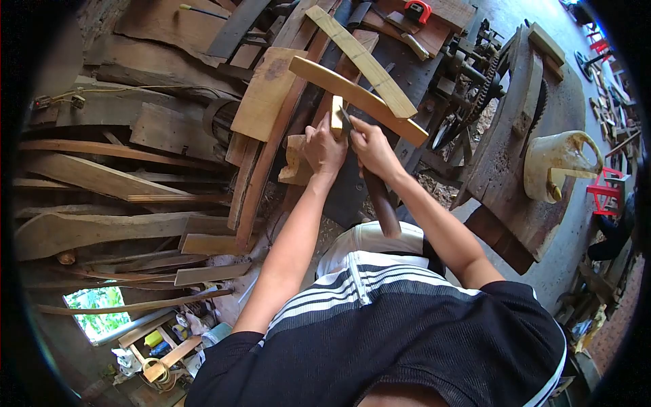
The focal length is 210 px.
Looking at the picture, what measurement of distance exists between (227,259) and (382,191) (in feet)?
5.558

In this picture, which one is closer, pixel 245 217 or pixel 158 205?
pixel 245 217

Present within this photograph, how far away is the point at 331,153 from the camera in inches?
15.53

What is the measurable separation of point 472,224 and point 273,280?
43.0cm

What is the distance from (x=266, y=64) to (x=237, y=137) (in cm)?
23.0

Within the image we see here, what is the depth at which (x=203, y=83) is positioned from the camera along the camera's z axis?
1002 millimetres

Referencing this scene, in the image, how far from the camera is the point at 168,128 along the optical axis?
849mm

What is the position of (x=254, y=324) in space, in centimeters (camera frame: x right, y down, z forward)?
(-9.6, 14.7, 21.5)

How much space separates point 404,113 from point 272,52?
1.386ft

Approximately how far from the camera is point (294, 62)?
416 millimetres

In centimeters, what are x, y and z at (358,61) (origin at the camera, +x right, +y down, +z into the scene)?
(6.2, -33.2, 39.6)

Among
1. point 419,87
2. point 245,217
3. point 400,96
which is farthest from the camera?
point 245,217

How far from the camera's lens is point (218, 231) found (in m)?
1.154

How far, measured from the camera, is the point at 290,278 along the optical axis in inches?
12.28

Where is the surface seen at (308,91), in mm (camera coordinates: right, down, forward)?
(-60, -293, 479)

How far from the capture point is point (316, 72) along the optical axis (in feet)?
1.391

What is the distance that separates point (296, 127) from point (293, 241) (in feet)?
0.976

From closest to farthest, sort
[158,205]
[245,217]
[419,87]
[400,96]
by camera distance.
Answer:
[400,96], [419,87], [245,217], [158,205]

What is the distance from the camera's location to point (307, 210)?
13.96 inches

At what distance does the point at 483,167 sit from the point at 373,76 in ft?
1.036

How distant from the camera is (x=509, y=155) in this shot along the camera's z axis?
1.115 feet

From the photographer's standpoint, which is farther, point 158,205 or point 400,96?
point 158,205
